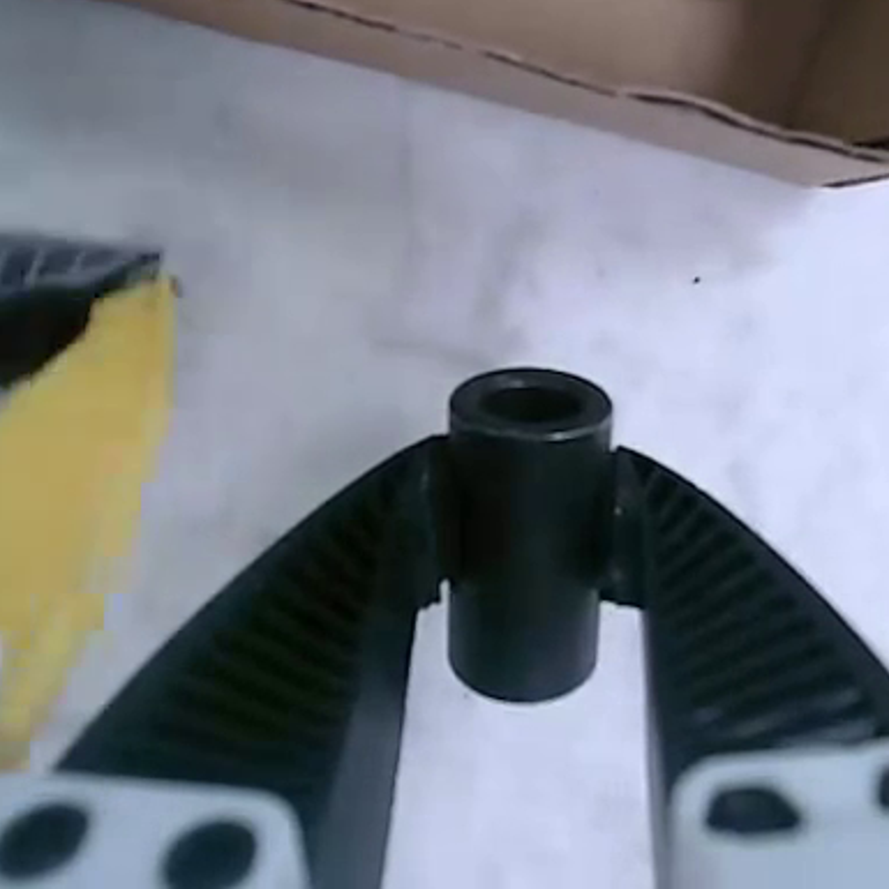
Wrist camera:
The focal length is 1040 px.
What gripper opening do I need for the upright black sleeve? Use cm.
2.1 centimeters
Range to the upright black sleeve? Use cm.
12.4 centimeters
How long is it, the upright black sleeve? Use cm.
4.2 centimeters
